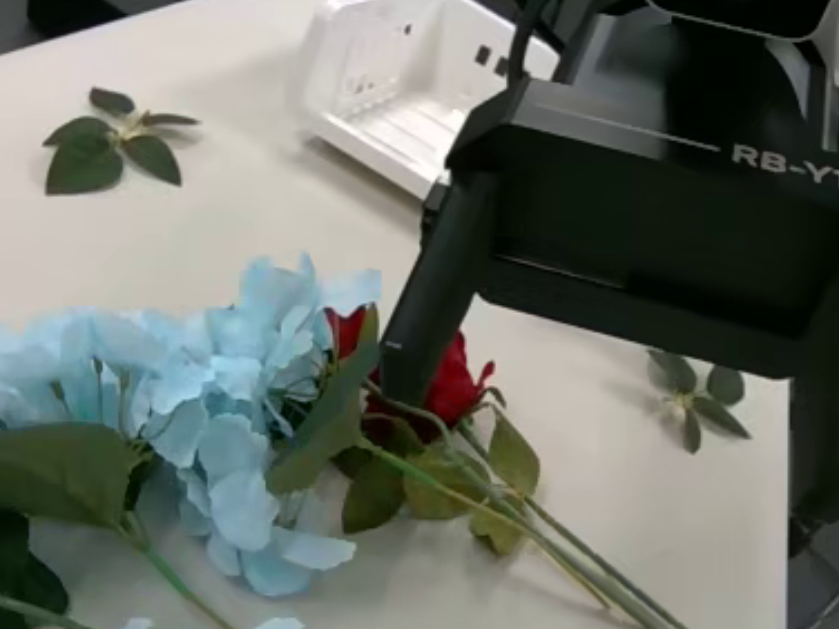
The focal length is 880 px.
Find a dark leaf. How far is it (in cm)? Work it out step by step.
Location: (155, 157)
Endpoints: (132, 139), (180, 175)
Apparent span = √((180 - 132)² + (175 - 139)²) = 60 px
True span ≈ 4.8 cm
Distance from the camera = focal length × true span / apparent span = 880 × 4.8 / 60 = 70.4 cm
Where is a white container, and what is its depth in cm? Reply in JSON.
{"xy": [396, 81], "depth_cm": 92.9}
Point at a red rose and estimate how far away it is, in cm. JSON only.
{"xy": [456, 393], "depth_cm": 54.7}
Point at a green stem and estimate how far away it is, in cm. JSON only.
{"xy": [39, 616], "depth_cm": 37.1}
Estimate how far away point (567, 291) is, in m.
0.236
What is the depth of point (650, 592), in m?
0.564
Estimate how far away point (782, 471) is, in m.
0.734
